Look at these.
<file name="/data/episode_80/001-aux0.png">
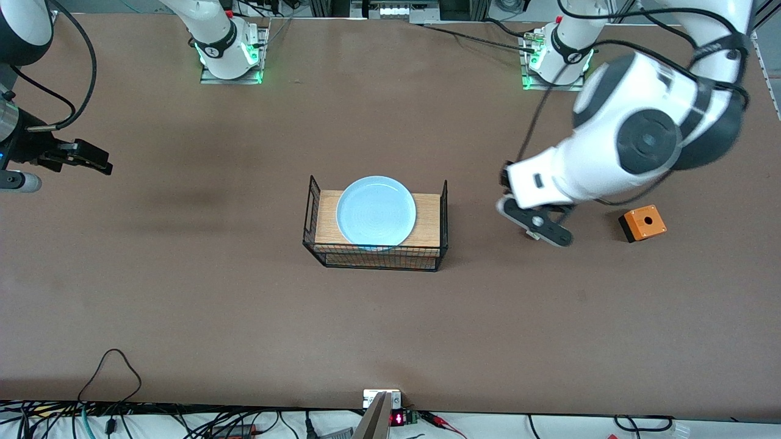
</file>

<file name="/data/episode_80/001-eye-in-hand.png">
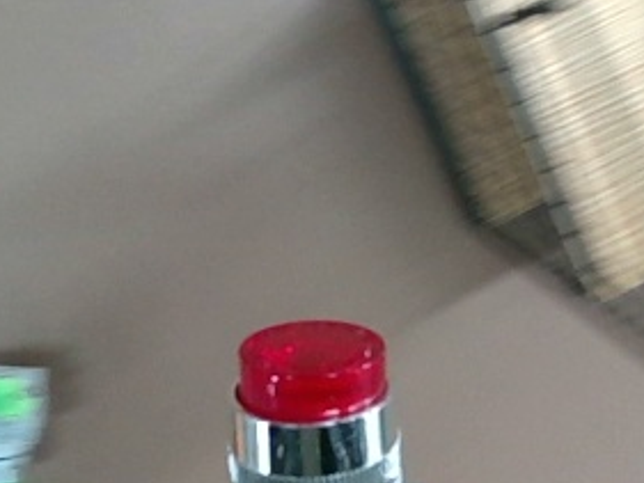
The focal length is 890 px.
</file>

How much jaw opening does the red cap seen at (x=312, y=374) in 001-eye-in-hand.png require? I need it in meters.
0.023 metres
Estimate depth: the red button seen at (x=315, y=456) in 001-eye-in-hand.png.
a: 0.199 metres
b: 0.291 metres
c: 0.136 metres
c
